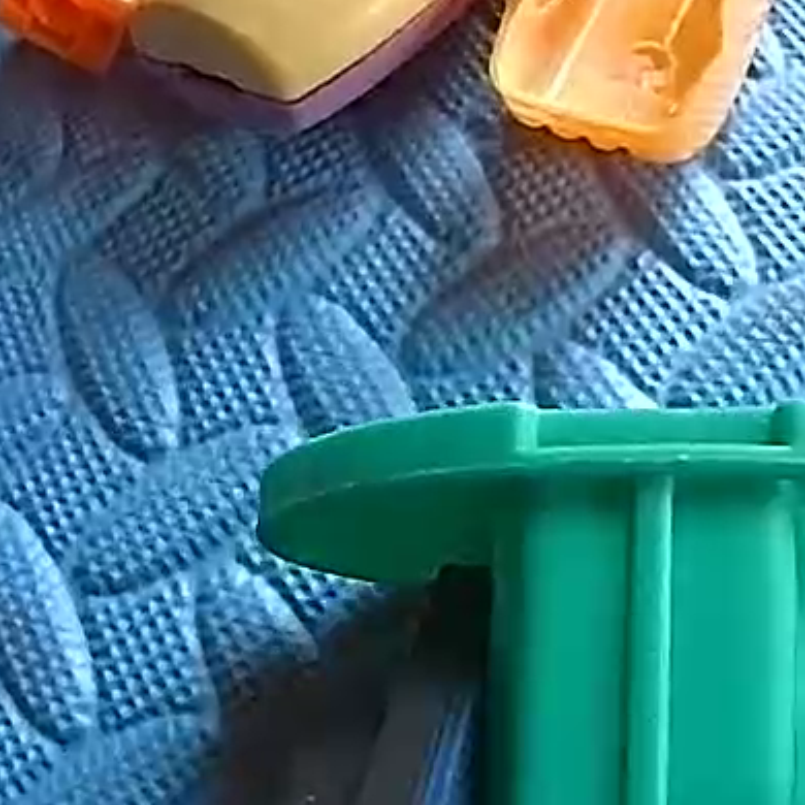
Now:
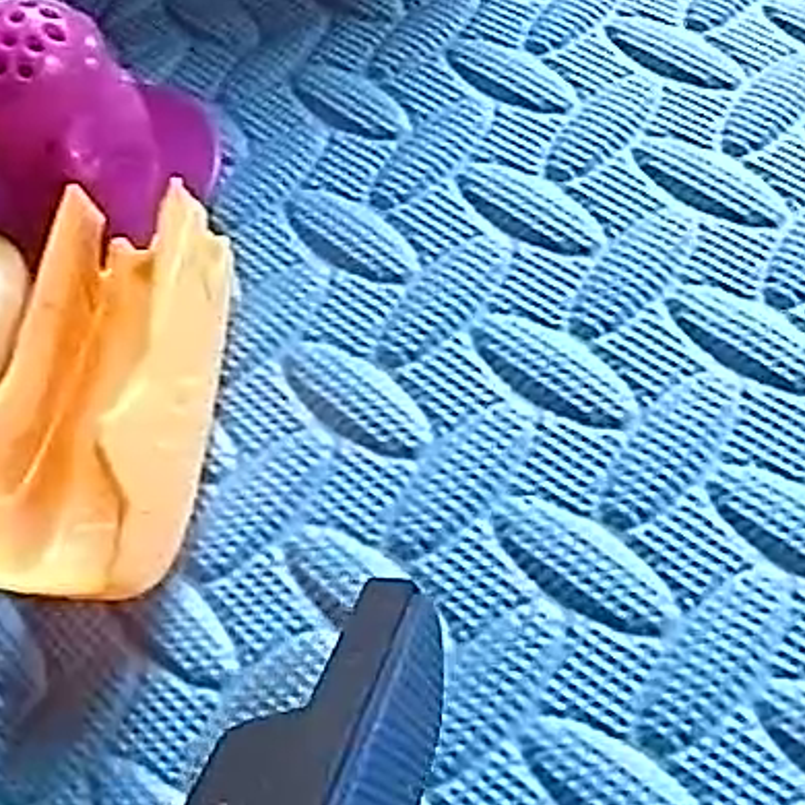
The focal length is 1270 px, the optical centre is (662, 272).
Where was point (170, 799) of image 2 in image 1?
[643, 408]
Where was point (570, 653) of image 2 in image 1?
out of view
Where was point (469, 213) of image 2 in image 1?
out of view
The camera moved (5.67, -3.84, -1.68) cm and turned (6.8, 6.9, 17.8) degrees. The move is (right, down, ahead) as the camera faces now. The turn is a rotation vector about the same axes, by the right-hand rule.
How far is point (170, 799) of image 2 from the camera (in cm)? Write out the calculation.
In image 1: (643, 408)
Lens distortion: too large to triangulate
Estimated depth ~ 15.5 cm
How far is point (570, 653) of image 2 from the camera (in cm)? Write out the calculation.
In image 1: out of view, so can't triangulate
Estimated depth ~ 16.9 cm
